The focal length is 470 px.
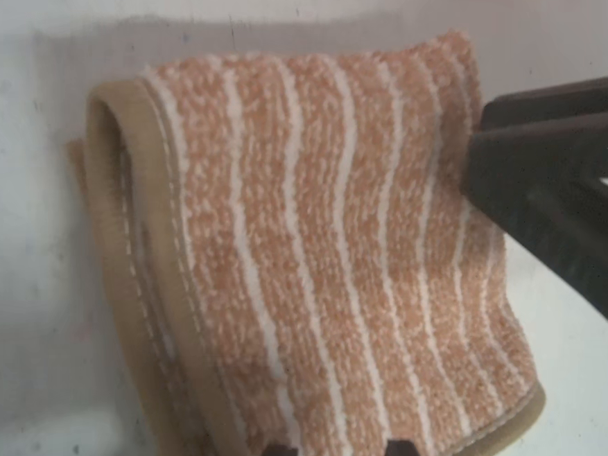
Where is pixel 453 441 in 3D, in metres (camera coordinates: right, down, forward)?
(0.042, 0.055, 0.140)

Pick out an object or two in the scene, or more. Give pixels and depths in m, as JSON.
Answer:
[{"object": "square dishcloth", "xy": [324, 249], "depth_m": 0.118}]

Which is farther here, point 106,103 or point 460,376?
point 460,376

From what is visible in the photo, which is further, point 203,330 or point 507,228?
point 507,228

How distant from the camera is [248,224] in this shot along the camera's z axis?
105 millimetres

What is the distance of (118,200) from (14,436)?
0.046m

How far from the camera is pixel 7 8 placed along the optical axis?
0.092 m

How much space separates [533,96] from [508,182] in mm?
21

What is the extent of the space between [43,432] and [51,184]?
0.046 metres

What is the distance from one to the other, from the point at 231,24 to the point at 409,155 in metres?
0.060

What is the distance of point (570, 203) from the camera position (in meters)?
0.114

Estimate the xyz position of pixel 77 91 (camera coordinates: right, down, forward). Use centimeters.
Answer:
(-5.1, -2.9, 10.0)

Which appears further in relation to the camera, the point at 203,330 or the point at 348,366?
the point at 348,366

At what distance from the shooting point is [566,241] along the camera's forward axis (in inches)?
4.53

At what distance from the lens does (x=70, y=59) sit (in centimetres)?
9.9

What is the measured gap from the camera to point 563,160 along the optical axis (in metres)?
0.108

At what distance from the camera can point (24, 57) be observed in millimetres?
93

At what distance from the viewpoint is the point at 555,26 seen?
0.260m
